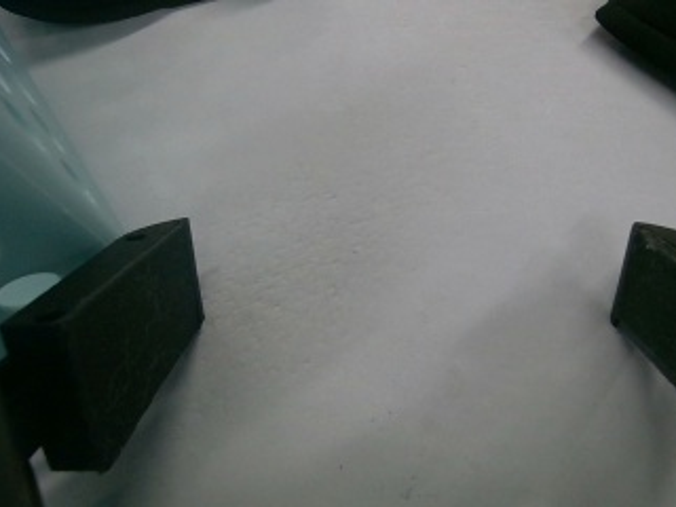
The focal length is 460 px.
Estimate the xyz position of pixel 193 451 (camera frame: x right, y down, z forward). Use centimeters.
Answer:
(-2.7, 3.7, 8.7)

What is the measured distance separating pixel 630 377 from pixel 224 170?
102 millimetres

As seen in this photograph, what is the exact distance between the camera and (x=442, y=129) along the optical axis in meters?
0.117

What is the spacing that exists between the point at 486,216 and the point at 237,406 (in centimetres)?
6.8

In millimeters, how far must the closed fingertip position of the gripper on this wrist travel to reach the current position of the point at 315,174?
36

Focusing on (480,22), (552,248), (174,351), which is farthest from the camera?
(480,22)

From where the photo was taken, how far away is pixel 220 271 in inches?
4.04

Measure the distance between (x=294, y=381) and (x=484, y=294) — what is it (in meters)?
0.044

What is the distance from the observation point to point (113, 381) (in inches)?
2.57

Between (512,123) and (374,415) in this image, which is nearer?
(374,415)

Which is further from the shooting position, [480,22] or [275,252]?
[480,22]

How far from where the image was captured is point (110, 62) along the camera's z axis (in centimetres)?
13.1

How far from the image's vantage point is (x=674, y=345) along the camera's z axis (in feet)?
0.223

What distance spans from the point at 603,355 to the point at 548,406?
0.017 meters

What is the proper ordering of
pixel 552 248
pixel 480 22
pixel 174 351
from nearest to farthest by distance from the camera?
1. pixel 174 351
2. pixel 552 248
3. pixel 480 22

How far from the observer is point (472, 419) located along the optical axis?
0.087 meters

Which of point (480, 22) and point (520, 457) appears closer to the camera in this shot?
point (520, 457)

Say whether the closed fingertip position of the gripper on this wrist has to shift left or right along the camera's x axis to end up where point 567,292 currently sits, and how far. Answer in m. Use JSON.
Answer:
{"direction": "right", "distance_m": 0.030}

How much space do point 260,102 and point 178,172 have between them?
29mm

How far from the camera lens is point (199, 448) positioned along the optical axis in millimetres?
87

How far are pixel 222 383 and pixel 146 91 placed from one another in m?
0.081

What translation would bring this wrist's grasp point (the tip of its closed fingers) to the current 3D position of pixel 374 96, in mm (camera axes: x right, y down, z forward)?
(-10, -49, 11)

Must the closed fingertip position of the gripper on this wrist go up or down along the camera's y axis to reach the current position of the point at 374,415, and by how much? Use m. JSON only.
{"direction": "down", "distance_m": 0.025}

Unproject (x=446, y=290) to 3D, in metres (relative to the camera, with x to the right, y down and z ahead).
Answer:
(0.024, 0.008, 0.098)

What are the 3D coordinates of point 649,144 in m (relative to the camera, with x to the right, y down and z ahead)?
(0.081, -0.028, 0.112)

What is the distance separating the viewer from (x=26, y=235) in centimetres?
6.9

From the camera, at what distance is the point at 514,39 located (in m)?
0.129
